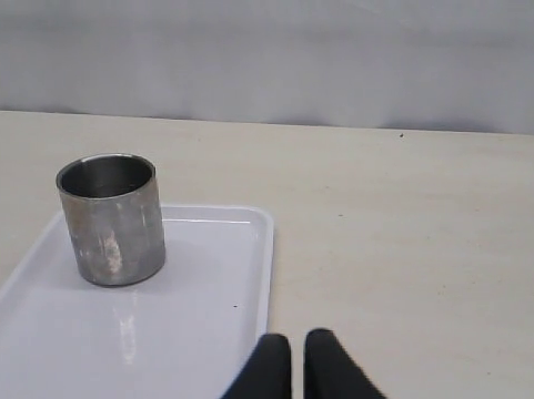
need width of the cup
[metres] Roughly is fine.
Answer: The cup: about 0.07 m.
Okay, and how long is the cup, in metres? Roughly is fine.
Answer: 0.11 m, roughly.
